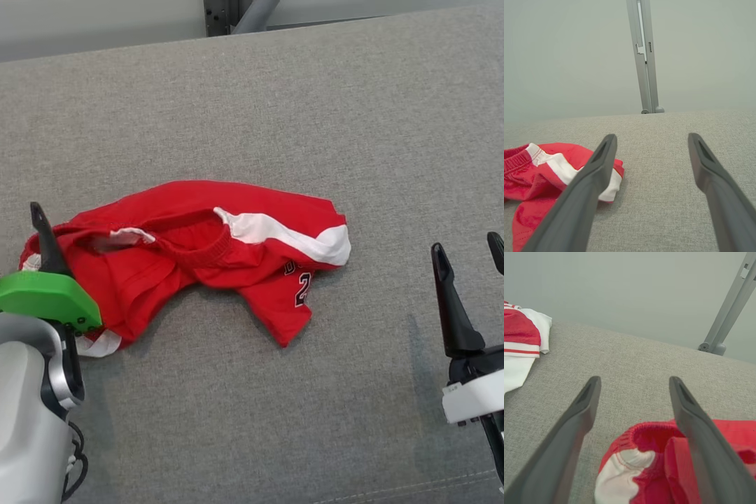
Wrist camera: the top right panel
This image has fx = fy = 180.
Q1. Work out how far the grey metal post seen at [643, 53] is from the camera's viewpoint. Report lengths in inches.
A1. 23.9 in.

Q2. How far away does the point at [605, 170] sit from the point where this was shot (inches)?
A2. 3.5 in.

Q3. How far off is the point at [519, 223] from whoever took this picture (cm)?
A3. 20.1 cm.

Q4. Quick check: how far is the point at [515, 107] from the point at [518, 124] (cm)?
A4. 39.5 cm.

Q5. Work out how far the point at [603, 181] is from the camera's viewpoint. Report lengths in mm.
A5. 88 mm.

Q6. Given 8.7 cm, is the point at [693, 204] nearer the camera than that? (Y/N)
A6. N.

